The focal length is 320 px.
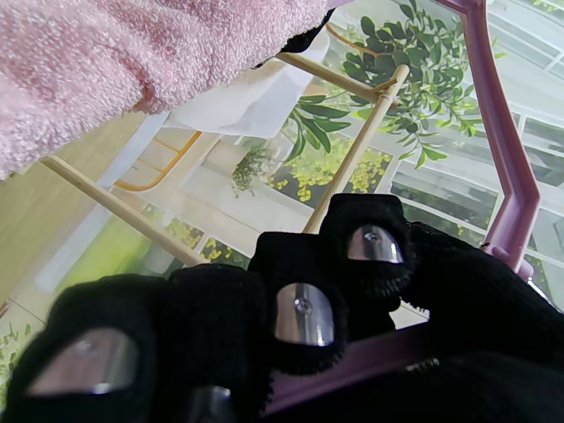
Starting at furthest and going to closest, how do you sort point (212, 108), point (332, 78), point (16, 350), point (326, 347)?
1. point (212, 108)
2. point (16, 350)
3. point (332, 78)
4. point (326, 347)

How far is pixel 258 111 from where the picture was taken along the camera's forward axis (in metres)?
0.653

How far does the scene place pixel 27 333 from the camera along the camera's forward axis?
50.6 centimetres

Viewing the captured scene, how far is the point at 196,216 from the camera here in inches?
22.47

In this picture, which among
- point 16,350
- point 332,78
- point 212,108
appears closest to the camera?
point 332,78

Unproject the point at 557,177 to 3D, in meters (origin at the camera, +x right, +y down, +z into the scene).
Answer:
(0.486, -0.060, 0.561)

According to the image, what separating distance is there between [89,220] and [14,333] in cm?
20.9

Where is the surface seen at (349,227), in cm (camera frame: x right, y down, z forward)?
(1.6, 0.4, 7.8)

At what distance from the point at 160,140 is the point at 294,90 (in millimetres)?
292

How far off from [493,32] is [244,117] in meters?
0.565

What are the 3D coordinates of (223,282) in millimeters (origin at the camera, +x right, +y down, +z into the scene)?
(-12, 14, 64)

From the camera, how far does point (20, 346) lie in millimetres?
497

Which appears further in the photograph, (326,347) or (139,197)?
(139,197)

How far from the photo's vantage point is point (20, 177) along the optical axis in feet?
1.354

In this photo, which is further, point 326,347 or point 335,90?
point 335,90

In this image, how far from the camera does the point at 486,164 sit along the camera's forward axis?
59.5 cm

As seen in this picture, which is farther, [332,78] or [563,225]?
[563,225]

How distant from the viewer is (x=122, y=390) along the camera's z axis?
4.7 centimetres

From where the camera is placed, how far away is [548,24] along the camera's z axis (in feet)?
2.228

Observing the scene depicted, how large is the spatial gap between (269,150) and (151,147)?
234 mm

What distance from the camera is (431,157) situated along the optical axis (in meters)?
0.608

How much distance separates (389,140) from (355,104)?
107 mm

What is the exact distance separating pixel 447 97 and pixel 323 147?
11.49 inches
